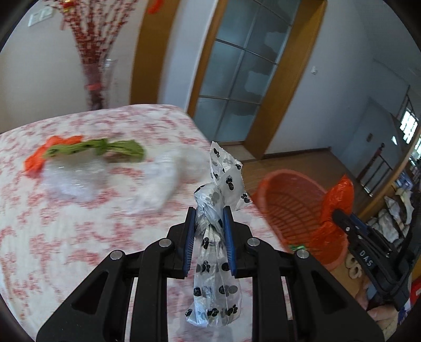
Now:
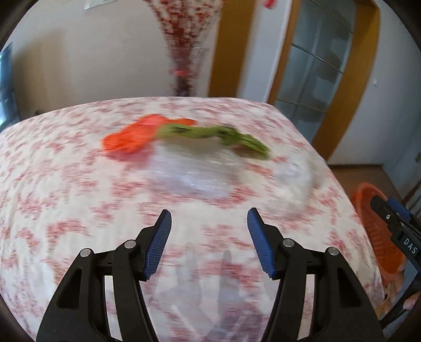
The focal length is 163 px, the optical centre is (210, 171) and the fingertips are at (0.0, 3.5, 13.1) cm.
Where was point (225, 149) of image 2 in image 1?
[96, 159]
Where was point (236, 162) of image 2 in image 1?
[102, 169]
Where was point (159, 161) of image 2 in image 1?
[48, 175]
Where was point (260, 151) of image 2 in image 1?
[133, 155]
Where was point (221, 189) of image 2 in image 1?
[89, 193]
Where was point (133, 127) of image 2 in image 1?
[39, 150]
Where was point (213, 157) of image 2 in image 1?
[82, 168]
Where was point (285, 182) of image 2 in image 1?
[145, 181]
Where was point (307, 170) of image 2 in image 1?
[172, 167]
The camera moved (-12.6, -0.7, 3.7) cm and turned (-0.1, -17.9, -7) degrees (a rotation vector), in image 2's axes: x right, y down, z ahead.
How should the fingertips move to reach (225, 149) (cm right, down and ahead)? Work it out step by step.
In image 1: (96, 159)
Lens distortion: too large to triangulate
Depth by eye ≈ 22.0 cm
Right of the camera = (x - centre x) × depth / focal length = (225 - 210) × 22.0 / 163 = 2.0 cm
Down from the camera = (y - centre y) × depth / focal length = (149 - 171) × 22.0 / 163 = -3.0 cm
Offset = (right, down, depth) - fingertips = (2.0, -3.0, 22.0) - (0.0, 3.5, 13.1) = (2.0, -6.5, 8.9) cm
If I closed now, would that point be between the fingertips? no
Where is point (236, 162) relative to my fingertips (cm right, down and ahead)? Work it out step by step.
In image 1: (102, 169)
Lens distortion: too large to triangulate
Depth by eye ≈ 21.0 cm
Right of the camera ≈ 3.5 cm
Down from the camera ≈ -1.1 cm
Offset = (right, down, depth) - fingertips = (3.5, -1.1, 21.0) - (0.0, 3.5, 13.1) = (3.5, -4.6, 7.9) cm
If I closed now, would that point be between the fingertips? no
